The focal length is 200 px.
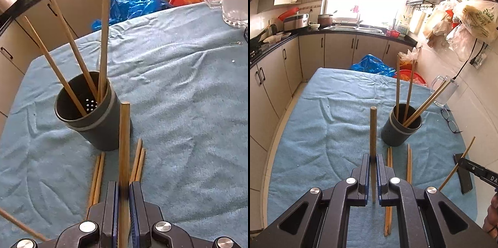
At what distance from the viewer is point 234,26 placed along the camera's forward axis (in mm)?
351

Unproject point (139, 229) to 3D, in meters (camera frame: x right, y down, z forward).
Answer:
(0.007, 0.043, 0.073)

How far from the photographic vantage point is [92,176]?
301 millimetres

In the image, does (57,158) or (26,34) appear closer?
(57,158)

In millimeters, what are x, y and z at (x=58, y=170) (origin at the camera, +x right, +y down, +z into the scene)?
(-115, 81, 333)

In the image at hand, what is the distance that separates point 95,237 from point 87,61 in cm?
45.4

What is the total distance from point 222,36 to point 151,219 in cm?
39.1

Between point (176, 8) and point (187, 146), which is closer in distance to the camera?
point (187, 146)

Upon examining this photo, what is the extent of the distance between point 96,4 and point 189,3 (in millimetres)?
790

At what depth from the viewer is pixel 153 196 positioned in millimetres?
251

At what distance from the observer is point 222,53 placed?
1.063 ft

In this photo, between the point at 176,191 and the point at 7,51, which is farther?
the point at 7,51

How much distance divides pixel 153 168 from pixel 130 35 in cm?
33.9

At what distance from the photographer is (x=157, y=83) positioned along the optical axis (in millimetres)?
346

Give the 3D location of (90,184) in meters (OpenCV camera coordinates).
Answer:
(-0.051, 0.093, 0.295)

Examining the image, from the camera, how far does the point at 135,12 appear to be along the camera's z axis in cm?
63.1

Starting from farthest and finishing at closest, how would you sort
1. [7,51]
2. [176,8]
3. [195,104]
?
1. [7,51]
2. [176,8]
3. [195,104]

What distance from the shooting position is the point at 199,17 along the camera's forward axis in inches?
16.00

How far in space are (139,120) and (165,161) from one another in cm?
8.5

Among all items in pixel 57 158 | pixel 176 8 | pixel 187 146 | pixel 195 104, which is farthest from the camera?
pixel 176 8

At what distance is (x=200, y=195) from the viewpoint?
0.227 metres

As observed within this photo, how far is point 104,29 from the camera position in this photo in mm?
201

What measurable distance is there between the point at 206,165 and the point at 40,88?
1.452 feet
